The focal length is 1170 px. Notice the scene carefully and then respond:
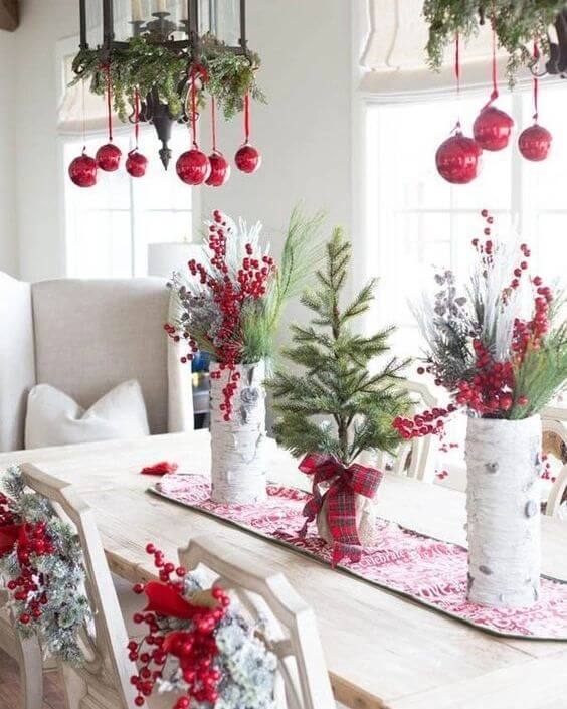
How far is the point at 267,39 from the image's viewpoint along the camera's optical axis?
5160 millimetres

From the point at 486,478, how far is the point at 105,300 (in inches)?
108

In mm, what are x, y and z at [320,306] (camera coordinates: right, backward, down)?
(75, -2393, -98)

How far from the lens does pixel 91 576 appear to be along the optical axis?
1981 mm

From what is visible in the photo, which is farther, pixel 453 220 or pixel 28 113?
pixel 28 113

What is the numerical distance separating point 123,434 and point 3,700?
1090 millimetres

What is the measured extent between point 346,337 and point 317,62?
9.18 feet

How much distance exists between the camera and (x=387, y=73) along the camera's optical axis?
4.56 meters

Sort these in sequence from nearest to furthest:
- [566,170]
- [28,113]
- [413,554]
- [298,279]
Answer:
[413,554] < [298,279] < [566,170] < [28,113]

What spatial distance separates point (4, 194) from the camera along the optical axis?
7598mm

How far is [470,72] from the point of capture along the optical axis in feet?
13.6

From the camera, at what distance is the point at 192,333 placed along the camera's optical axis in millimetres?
2715

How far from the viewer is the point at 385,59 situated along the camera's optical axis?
454 centimetres

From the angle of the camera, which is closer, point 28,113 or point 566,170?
point 566,170

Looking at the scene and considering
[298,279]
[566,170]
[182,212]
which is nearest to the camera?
[298,279]

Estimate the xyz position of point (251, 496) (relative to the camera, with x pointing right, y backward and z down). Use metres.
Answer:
(-0.07, -2.72, 0.33)

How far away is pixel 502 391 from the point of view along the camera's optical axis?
191cm

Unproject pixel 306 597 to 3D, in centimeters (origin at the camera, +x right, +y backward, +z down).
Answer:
(4, -206, 43)

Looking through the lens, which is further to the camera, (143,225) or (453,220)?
(143,225)

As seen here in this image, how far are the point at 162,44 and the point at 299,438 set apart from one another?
88cm

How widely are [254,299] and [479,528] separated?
908 mm

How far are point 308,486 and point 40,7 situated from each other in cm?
509

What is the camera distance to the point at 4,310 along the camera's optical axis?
14.2 feet
